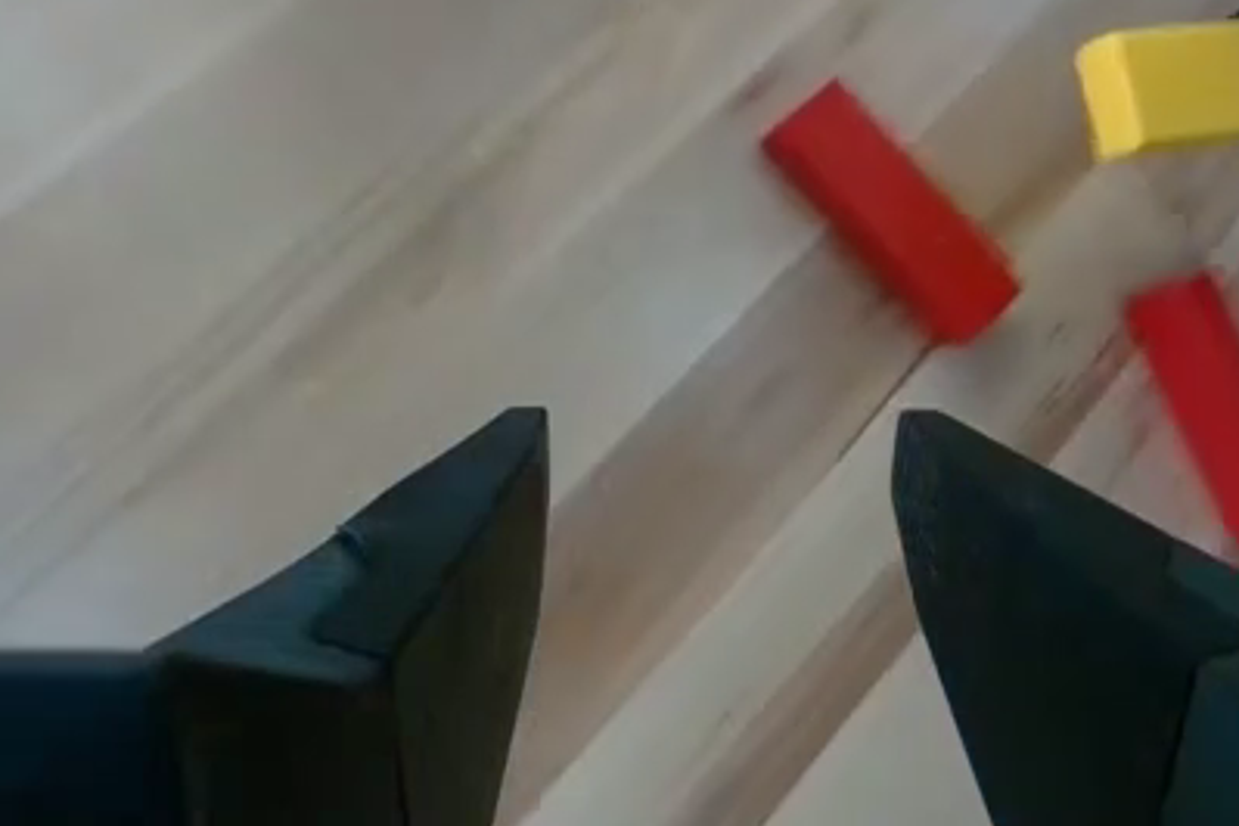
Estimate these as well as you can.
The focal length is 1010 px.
> From the camera's view, to catch the red bar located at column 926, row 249 before it topples sideways into the yellow block located at column 1187, row 85, put the support on its left or right side?
Right
> Which image half, left or right, should the arm drop a lid in so it shares a side with the red bar?
Right
> Treating the picture as a map oriented with south at the top, which is further south: the red bar or the yellow block located at column 1187, row 85?
The yellow block
